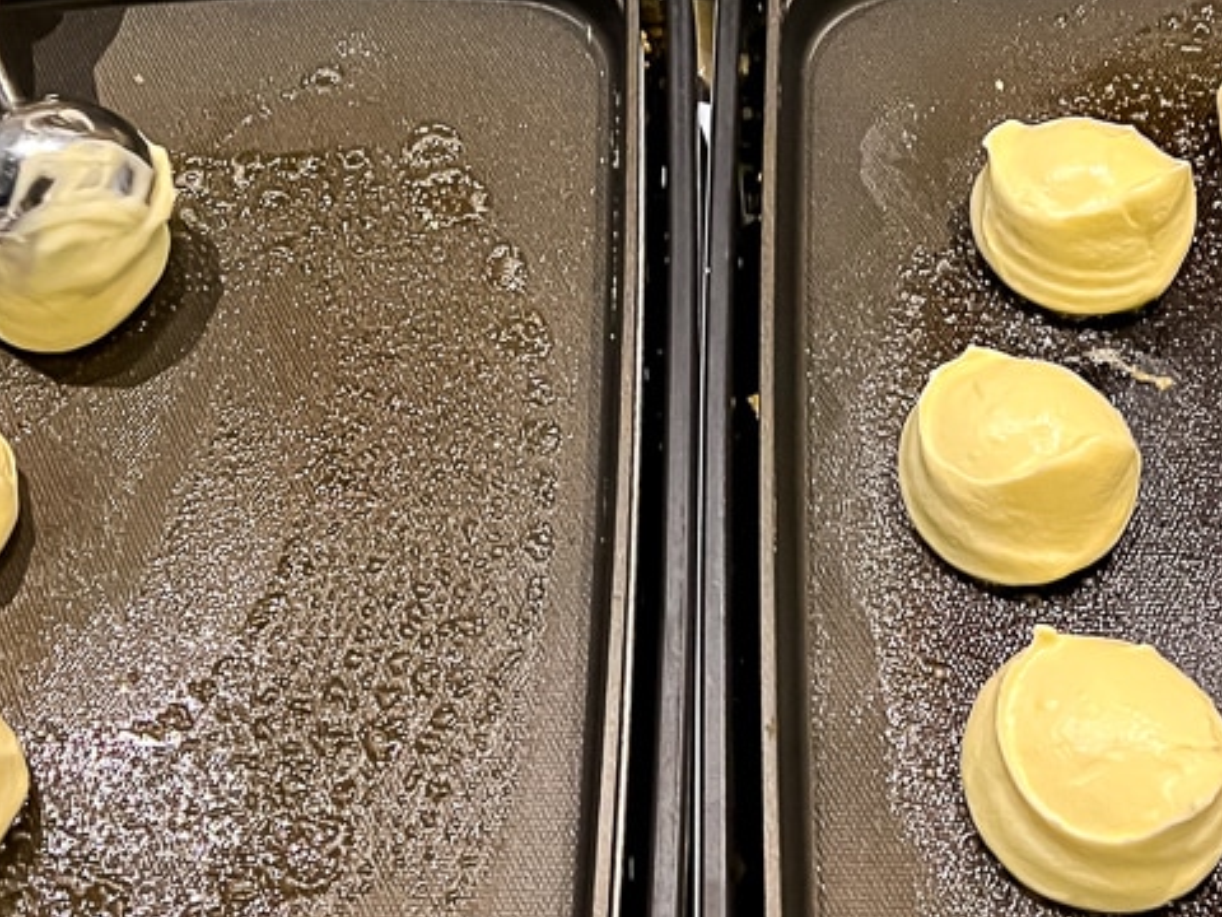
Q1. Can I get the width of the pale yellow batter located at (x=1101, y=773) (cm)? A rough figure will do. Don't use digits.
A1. Eight centimetres

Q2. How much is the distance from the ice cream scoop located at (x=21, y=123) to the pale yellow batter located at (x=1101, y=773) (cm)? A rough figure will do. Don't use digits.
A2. Thirty-nine centimetres

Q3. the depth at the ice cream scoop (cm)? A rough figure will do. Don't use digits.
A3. Sixty centimetres

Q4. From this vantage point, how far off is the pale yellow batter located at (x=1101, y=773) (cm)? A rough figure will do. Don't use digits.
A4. Fifty-one centimetres

